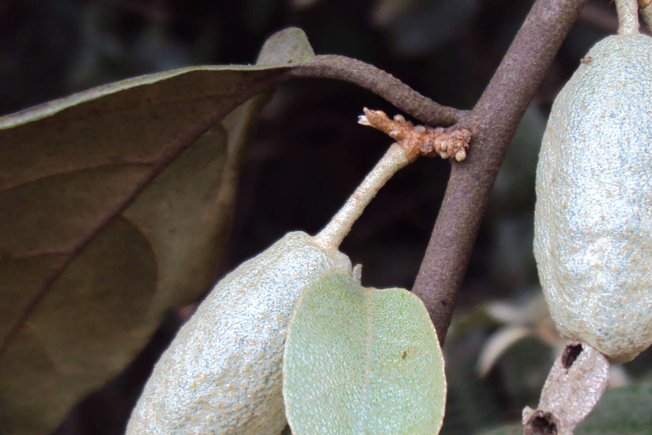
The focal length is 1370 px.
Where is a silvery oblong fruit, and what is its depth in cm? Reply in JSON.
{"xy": [619, 195], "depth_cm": 7.5}
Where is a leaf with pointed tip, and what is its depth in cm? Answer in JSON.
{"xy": [54, 245], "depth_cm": 9.6}
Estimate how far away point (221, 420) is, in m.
0.080
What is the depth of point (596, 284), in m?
0.075
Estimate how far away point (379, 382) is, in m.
0.075
